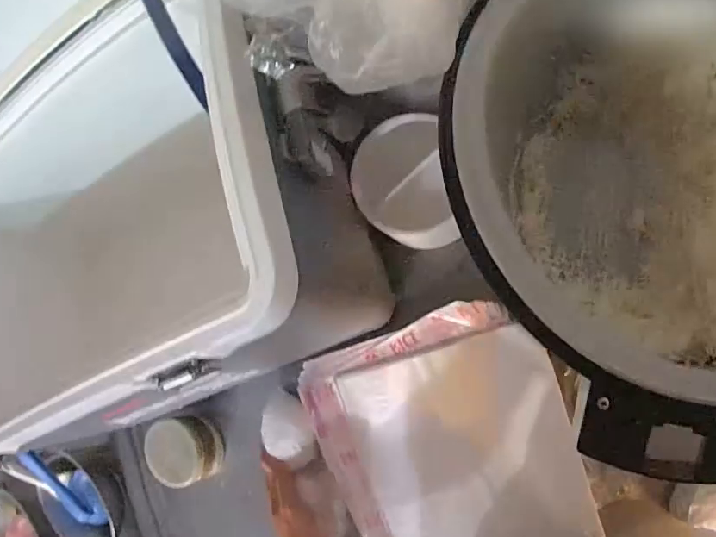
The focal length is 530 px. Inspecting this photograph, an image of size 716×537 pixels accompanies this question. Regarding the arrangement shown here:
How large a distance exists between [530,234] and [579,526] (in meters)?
0.326

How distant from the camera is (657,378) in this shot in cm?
25.3

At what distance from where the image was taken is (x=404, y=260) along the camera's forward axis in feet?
1.909

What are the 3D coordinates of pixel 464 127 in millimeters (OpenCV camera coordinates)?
(62, -86, 310)

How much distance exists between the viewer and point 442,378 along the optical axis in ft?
1.936

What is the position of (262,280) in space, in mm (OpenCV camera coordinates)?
(-56, 6, 307)

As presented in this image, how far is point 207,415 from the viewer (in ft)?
2.325

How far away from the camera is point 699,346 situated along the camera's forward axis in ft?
1.078

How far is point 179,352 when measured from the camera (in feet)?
1.059

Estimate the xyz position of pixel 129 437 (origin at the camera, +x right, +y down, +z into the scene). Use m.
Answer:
(-0.393, 0.260, 0.785)

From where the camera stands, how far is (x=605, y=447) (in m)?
0.272

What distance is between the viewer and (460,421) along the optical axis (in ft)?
1.894

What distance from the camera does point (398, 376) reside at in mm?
609
